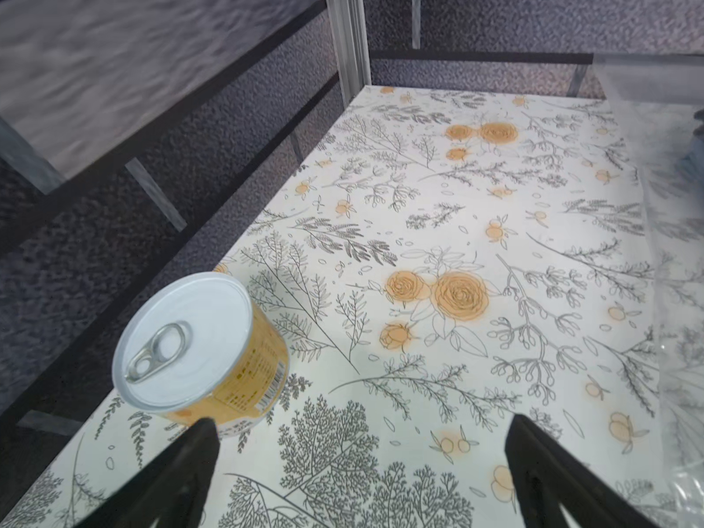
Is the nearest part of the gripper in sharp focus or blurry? Rather blurry
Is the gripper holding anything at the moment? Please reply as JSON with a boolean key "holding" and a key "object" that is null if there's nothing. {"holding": false, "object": null}
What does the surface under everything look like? It is a white surface printed with grey leafy sprigs and yellow-orange flowers.
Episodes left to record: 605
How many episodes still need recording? 605 episodes
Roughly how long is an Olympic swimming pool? 50 metres
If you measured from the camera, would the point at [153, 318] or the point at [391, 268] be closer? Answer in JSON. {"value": "point at [153, 318]"}
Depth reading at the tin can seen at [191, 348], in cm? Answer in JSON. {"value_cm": 16}
